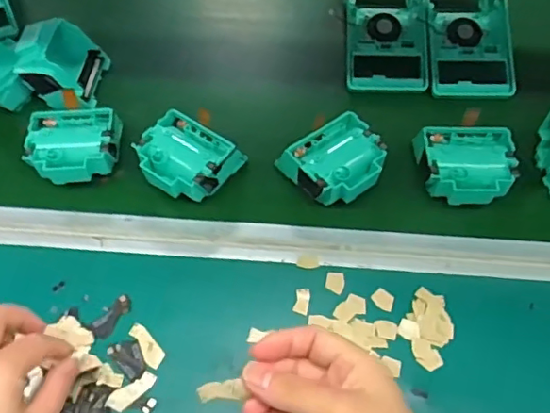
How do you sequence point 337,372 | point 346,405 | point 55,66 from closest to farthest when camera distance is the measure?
point 346,405 < point 337,372 < point 55,66

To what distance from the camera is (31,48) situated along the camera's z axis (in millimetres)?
524

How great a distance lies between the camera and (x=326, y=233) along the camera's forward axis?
0.476m

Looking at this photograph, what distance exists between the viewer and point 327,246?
47.0 cm

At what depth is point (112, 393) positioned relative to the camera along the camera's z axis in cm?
40.4

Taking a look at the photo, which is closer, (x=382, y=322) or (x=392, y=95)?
(x=382, y=322)

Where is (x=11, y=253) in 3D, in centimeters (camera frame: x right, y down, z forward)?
(-22.2, 3.9, 46.9)

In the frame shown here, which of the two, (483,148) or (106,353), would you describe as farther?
(483,148)

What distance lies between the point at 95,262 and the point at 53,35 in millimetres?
237

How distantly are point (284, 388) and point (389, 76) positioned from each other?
350 millimetres

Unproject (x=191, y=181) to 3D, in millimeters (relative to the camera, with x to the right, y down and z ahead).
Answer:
(-70, -21, 470)

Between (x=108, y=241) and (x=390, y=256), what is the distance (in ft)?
0.775

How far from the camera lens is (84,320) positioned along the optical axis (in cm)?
43.4

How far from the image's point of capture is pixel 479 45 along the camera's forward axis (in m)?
0.578

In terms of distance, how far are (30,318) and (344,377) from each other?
21.8 centimetres

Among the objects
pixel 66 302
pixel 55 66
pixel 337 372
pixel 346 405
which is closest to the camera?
pixel 346 405

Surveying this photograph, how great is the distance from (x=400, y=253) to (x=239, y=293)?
136mm

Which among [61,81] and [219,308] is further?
[61,81]

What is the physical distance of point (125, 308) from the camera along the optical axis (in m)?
0.440

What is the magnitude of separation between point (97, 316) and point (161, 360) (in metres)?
0.063

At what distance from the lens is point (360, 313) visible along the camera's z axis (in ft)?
1.443

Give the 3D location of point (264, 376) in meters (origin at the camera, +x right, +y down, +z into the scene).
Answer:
(-0.006, 0.098, 0.326)

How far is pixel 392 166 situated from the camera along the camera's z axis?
0.529 metres
